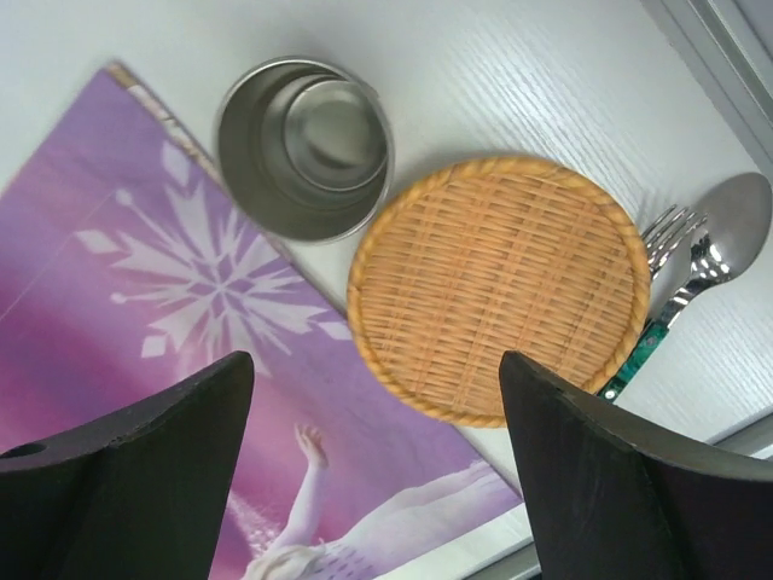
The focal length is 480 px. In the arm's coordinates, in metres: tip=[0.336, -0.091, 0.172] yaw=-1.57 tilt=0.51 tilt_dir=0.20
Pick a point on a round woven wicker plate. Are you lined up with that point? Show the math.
Round woven wicker plate: pixel (503, 254)
Where the gripper would land: (403, 243)
Gap right in the picture ≈ 0.058 m
Gap up in the picture ≈ -0.005 m
Picture right, in the arm's axes = (cos(yaw), sin(yaw)) = (cos(-1.57), sin(-1.57)) = (0.001, -1.000)
Picture up, in the arm's axes = (-sin(yaw), cos(yaw)) = (1.000, 0.001)
Move = gap right × picture right + gap up × picture up = 0.058 × (0.001, -1.000) + (-0.005) × (1.000, 0.001) = (-0.005, -0.058) m
Goal = tip + move = (0.336, -0.091) + (-0.005, -0.058) = (0.331, -0.149) m
Length of the move = √((-0.005)² + (-0.058)²) = 0.058 m
Lined up (within 0.02 m)? 0.058 ≥ 0.02, so no
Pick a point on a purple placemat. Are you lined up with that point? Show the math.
Purple placemat: pixel (138, 278)
Where the gripper would land: (403, 243)
Gap right in the picture ≈ -0.180 m
Gap up in the picture ≈ -0.034 m
Picture right, in the arm's axes = (cos(yaw), sin(yaw)) = (cos(-1.57), sin(-1.57)) = (0.001, -1.000)
Picture up, in the arm's axes = (-sin(yaw), cos(yaw)) = (1.000, 0.001)
Move = gap right × picture right + gap up × picture up = -0.180 × (0.001, -1.000) + (-0.034) × (1.000, 0.001) = (-0.034, 0.180) m
Goal = tip + move = (0.336, -0.091) + (-0.034, 0.180) = (0.302, 0.089) m
Length of the move = √((-0.034)² + 0.180²) = 0.183 m
Lined up (within 0.02 m)? 0.183 ≥ 0.02, so no
